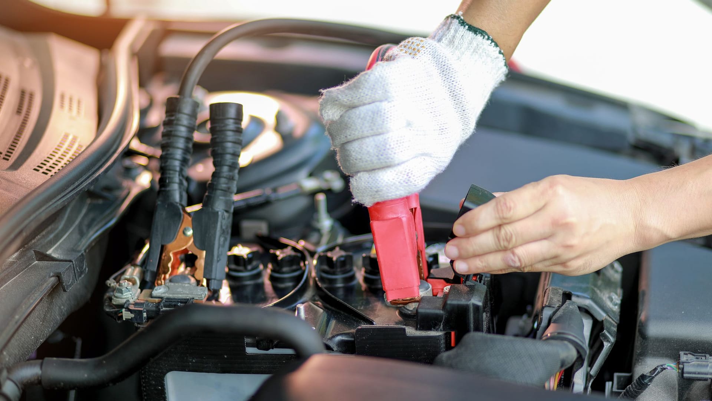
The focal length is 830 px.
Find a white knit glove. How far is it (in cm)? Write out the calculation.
Pixel: (412, 109)
Opposite edges: (347, 173), (488, 35)
Size in pixels = √((488 - 347)² + (173 - 35)²) = 197 px
Physical size ≈ 15.3 cm
Distance = focal length · physical size / size in pixels = 830 · 15.3 / 197 = 64.5 cm
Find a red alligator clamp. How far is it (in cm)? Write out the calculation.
Pixel: (398, 237)
Opposite edges: (379, 46), (404, 303)
Size in pixels = √((404 - 379)² + (303 - 46)²) = 258 px
Physical size ≈ 20.0 cm
Distance = focal length · physical size / size in pixels = 830 · 20.0 / 258 = 64.3 cm
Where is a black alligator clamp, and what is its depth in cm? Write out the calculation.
Pixel: (220, 192)
Opposite edges: (211, 297), (228, 103)
Size in pixels = √((228 - 211)² + (297 - 103)²) = 195 px
Physical size ≈ 16.2 cm
Distance = focal length · physical size / size in pixels = 830 · 16.2 / 195 = 69.0 cm
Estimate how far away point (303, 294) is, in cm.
70.4
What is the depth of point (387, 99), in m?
0.63
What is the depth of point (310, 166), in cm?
87.4
